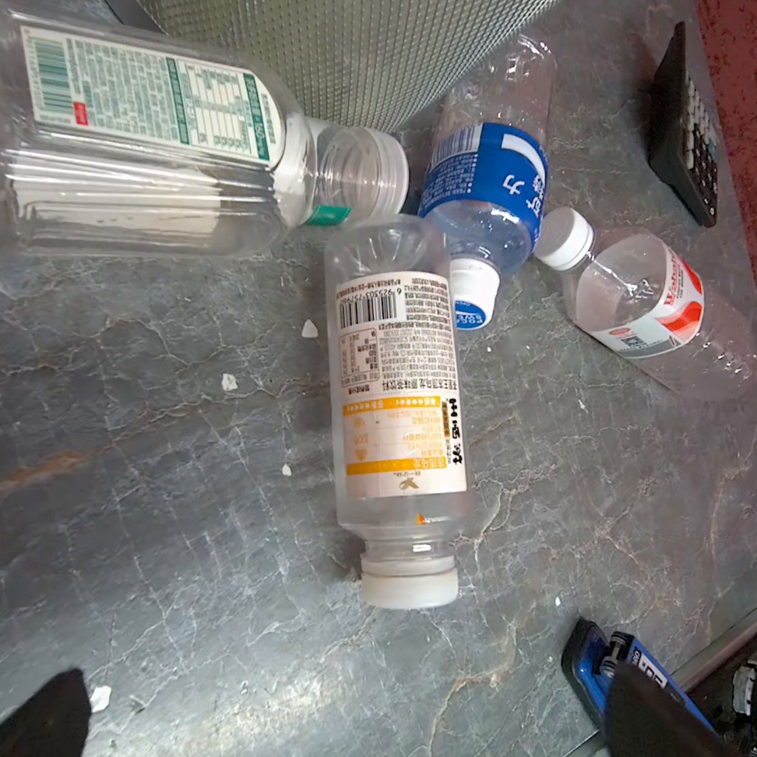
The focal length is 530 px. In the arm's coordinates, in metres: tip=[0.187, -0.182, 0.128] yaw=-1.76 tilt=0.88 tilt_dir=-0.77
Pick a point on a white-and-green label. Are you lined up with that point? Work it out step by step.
White-and-green label: at (105, 87)
Where the gripper would land if lowered vertically: (156, 615)
Gap right in the picture ≈ -0.042 m
Gap up in the picture ≈ 0.144 m
Picture right, in the arm's axes = (cos(yaw), sin(yaw)) = (cos(-1.76), sin(-1.76)) = (-0.188, -0.982)
Picture up, in the arm's axes = (-sin(yaw), cos(yaw)) = (0.982, -0.188)
Move = gap right · picture right + gap up · picture up = -0.042 · (-0.188, -0.982) + 0.144 · (0.982, -0.188) = (0.149, 0.014) m
Goal = tip + move = (0.187, -0.182) + (0.149, 0.014) = (0.336, -0.168) m
Distance to move = √(0.149² + 0.014²) = 0.150 m
Lined up (within 0.02 m)? 0.150 ≥ 0.02, so no
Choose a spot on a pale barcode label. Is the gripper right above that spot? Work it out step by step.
Pale barcode label: at (375, 305)
Where the gripper would land if lowered vertically: (156, 615)
Gap right in the picture ≈ 0.064 m
Gap up in the picture ≈ 0.110 m
Picture right, in the arm's axes = (cos(yaw), sin(yaw)) = (cos(-1.76), sin(-1.76)) = (-0.188, -0.982)
Picture up, in the arm's axes = (-sin(yaw), cos(yaw)) = (0.982, -0.188)
Move = gap right · picture right + gap up · picture up = 0.064 · (-0.188, -0.982) + 0.110 · (0.982, -0.188) = (0.096, -0.084) m
Goal = tip + move = (0.187, -0.182) + (0.096, -0.084) = (0.283, -0.266) m
Distance to move = √(0.096² + (-0.084)²) = 0.128 m
Lined up (within 0.02 m)? 0.128 ≥ 0.02, so no
